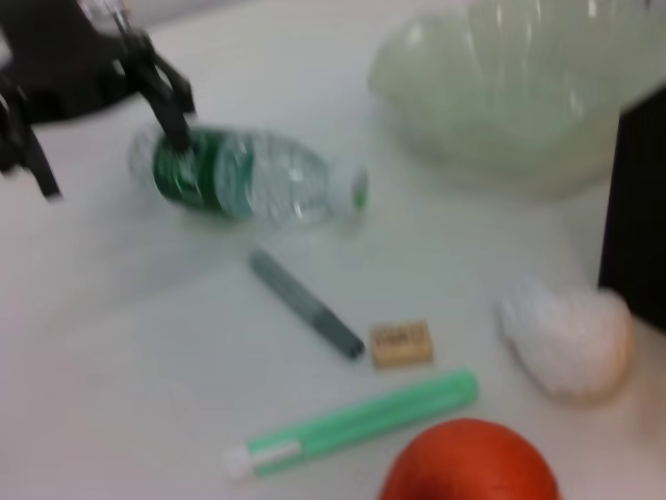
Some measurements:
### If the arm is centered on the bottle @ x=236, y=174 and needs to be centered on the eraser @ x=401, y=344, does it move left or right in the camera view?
right

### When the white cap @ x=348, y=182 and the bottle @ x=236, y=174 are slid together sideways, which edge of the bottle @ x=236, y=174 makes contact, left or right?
right

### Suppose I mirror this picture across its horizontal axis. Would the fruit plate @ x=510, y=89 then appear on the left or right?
right

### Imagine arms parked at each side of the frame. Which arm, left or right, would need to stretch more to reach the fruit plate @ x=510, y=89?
left

